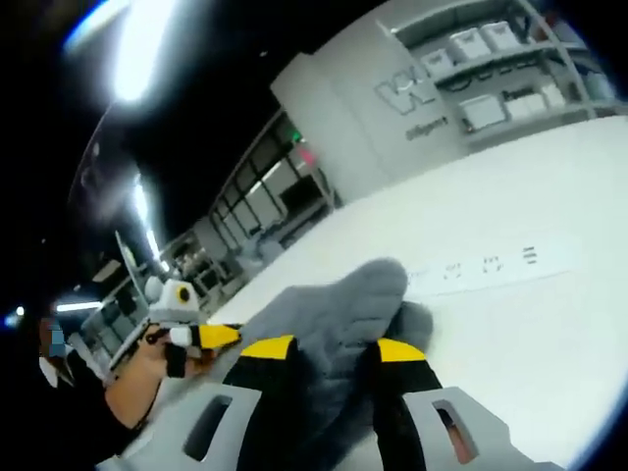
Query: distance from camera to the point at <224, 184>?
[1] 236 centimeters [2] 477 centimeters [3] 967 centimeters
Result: 2
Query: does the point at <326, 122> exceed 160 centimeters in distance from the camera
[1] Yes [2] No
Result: 1
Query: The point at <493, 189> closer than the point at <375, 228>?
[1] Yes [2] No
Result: 1
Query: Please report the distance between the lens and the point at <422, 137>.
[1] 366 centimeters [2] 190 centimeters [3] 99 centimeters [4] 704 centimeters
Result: 2
